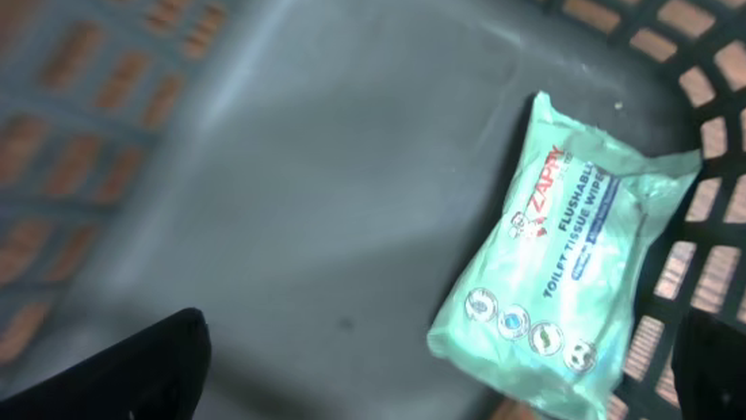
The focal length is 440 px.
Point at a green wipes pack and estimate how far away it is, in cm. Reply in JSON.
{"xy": [531, 328], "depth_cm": 18.7}
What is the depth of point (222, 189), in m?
0.214
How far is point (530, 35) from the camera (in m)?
0.227
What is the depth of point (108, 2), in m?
0.151
